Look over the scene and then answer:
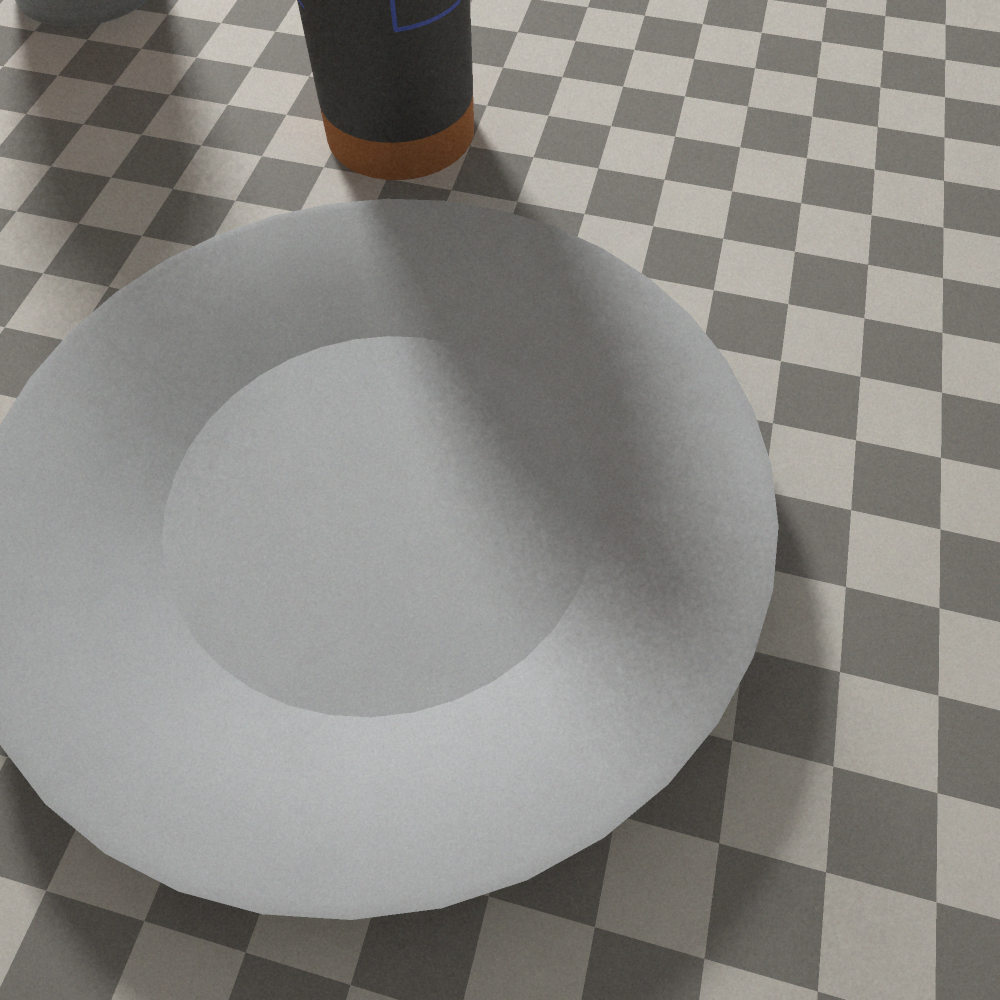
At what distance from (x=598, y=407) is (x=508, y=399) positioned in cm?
2.6

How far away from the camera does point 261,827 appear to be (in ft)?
0.577

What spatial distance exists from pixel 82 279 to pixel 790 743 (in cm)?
24.7

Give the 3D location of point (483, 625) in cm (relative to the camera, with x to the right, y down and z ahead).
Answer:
(-0.4, 3.1, 20.8)

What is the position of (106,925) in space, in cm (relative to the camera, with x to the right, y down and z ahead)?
(-8.3, 9.0, 18.0)

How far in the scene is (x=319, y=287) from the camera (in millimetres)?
254

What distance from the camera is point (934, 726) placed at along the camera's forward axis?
0.654 ft

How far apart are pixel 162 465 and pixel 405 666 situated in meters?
0.088

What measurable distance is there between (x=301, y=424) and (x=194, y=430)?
29mm

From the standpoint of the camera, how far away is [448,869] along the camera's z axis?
0.169 m

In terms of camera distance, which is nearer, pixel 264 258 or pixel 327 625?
pixel 327 625

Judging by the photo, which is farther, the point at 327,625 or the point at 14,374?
the point at 14,374

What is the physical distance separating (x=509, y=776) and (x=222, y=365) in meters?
0.141

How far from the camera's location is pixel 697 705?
18.5cm

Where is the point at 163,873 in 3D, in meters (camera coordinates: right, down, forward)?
(-0.066, 0.074, 0.168)

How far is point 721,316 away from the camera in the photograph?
261mm

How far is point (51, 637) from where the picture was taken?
7.75 inches

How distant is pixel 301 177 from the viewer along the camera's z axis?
293 millimetres

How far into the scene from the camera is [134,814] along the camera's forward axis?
0.575 ft

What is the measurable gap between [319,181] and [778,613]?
206 millimetres

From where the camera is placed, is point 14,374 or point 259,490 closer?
point 259,490
